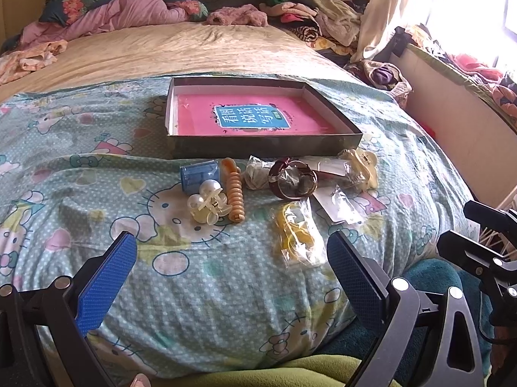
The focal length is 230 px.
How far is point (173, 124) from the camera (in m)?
0.366
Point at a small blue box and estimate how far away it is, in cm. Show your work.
Position in the image: (193, 174)
Endpoints: (181, 181), (219, 173)
Apparent size = sqrt((219 - 181)^2 + (181 - 173)^2) = 39 px
Physical size ≈ 4.3 cm
Depth = focal length * physical size / apparent size = 230 * 4.3 / 39 = 25.4 cm
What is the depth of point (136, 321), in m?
0.167
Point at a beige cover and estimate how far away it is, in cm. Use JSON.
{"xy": [183, 47], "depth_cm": 77.3}
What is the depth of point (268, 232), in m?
0.239
